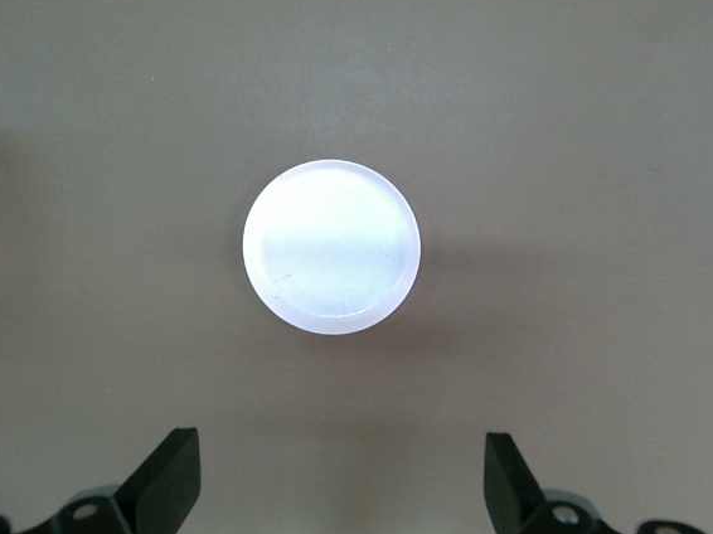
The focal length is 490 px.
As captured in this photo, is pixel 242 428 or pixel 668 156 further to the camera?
pixel 242 428

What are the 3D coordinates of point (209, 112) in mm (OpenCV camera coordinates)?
(-150, -158, 505)

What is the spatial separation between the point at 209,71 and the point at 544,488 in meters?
0.603

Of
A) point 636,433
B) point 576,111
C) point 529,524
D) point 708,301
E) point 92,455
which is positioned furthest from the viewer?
point 92,455

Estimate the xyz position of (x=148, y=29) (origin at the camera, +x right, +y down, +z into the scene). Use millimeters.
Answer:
(-207, -236, 490)

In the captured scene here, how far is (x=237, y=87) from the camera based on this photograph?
49.8 cm

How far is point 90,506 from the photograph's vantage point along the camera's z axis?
113 millimetres

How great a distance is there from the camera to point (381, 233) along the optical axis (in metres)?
0.517

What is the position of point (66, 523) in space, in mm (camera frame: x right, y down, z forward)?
(-61, 54, 104)

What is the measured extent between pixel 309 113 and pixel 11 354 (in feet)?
1.428

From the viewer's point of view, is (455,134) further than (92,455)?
No

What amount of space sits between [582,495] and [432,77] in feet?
1.695

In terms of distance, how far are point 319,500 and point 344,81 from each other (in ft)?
1.586

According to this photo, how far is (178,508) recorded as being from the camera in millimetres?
137

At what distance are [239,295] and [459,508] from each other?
36.8 cm

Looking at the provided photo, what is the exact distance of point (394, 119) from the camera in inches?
19.59

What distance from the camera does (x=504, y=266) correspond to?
52.3 cm

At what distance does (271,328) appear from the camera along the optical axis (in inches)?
21.66

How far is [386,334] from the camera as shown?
546 mm

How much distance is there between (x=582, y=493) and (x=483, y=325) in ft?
0.822

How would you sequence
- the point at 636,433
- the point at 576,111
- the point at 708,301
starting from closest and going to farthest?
the point at 576,111, the point at 708,301, the point at 636,433

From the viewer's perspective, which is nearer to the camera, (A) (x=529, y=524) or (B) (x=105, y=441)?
(A) (x=529, y=524)

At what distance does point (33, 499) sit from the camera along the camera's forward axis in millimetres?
609
